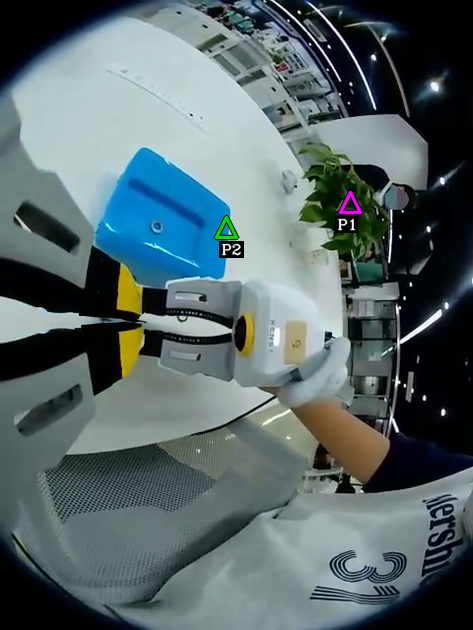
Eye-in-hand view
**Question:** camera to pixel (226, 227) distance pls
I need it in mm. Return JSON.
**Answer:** {"answer_mm": 279}

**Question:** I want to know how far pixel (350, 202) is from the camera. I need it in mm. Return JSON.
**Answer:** {"answer_mm": 435}

